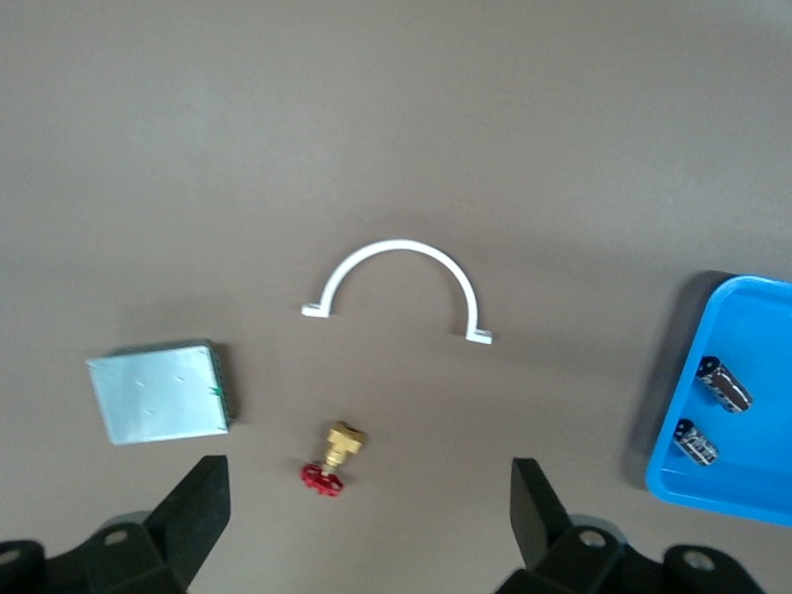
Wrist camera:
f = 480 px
[request] Figure out the distance from the fingertips to the grey box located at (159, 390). Use mm. Use a full sentence.
[reply] Measured at the fingertips, my distance to the grey box is 420 mm.
